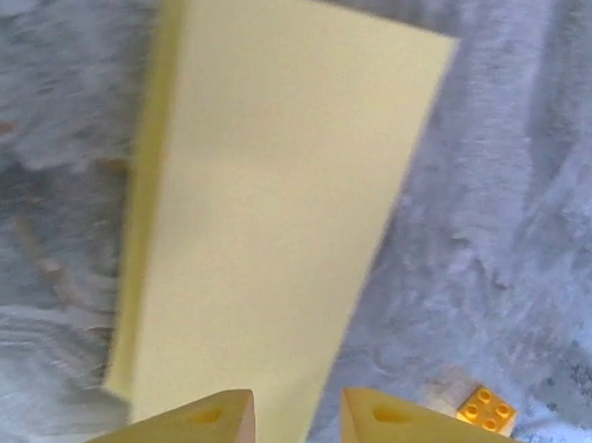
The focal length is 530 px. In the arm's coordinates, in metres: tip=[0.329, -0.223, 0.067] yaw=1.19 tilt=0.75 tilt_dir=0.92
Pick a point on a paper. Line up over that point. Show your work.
Paper: at (285, 110)
Where the gripper would land: (149, 272)
Offset right in the image ≈ 0.041 m
Offset up in the image ≈ 0.029 m
Image right, in the arm's axes = (cos(yaw), sin(yaw)) = (cos(1.19), sin(1.19)) = (0.372, 0.928)
Image up, in the arm's axes = (-sin(yaw), cos(yaw)) = (-0.928, 0.372)
Move = offset right · image right + offset up · image up = 0.041 · (0.372, 0.928) + 0.029 · (-0.928, 0.372) = (-0.012, 0.049) m
Target = tip + move = (0.329, -0.223) + (-0.012, 0.049) = (0.317, -0.174) m
Distance to move = √((-0.012)² + 0.049²) = 0.050 m
Lined up already (within 0.02 m)? 0.050 ≥ 0.02, so no
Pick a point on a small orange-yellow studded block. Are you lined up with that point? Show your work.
Small orange-yellow studded block: at (484, 409)
Where the gripper would land: (149, 272)
Offset right in the image ≈ 0.233 m
Offset up in the image ≈ -0.272 m
Image right, in the arm's axes = (cos(yaw), sin(yaw)) = (cos(1.19), sin(1.19)) = (0.372, 0.928)
Image up, in the arm's axes = (-sin(yaw), cos(yaw)) = (-0.928, 0.372)
Move = offset right · image right + offset up · image up = 0.233 · (0.372, 0.928) + (-0.272) · (-0.928, 0.372) = (0.339, 0.115) m
Target = tip + move = (0.329, -0.223) + (0.339, 0.115) = (0.668, -0.108) m
Distance to move = √(0.339² + 0.115²) = 0.358 m
Lined up (within 0.02 m)? 0.358 ≥ 0.02, so no
